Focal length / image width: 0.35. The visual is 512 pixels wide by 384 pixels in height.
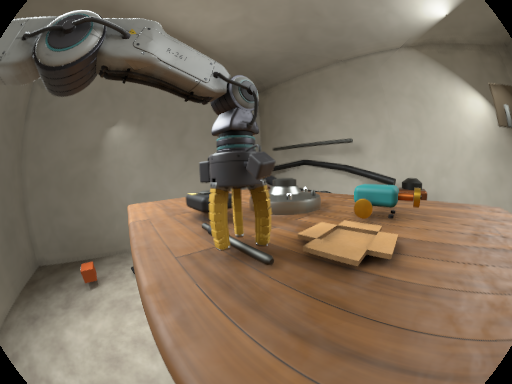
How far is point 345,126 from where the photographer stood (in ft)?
6.733

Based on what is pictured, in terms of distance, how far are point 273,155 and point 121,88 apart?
2658 mm

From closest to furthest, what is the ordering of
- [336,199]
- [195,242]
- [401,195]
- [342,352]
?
1. [342,352]
2. [195,242]
3. [401,195]
4. [336,199]

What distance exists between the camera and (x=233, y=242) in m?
0.299

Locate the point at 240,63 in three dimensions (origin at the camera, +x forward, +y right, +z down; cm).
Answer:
(207.4, -21.8, -180.5)

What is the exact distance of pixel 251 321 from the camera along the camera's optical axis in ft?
0.441

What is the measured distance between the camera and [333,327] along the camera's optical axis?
114mm

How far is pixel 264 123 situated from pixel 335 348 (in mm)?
3377

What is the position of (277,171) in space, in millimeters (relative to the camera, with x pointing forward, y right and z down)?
(3072, 371, -353)

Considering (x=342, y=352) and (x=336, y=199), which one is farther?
(x=336, y=199)

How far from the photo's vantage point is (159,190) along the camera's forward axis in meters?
2.167

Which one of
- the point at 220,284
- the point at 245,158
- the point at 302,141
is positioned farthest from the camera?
the point at 302,141

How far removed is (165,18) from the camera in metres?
0.975

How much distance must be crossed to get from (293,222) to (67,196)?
99.51 inches

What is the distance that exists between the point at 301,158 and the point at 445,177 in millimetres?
2053

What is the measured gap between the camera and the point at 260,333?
11.9cm

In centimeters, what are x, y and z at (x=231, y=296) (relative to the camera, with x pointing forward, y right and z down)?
(17.3, -2.7, 11.4)

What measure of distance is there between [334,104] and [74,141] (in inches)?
135.01

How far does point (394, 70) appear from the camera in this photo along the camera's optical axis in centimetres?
135.9

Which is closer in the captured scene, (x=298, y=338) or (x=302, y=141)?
(x=298, y=338)

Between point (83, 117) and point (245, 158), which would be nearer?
point (245, 158)

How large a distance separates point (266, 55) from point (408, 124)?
6.422ft

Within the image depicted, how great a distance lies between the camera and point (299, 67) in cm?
218.2
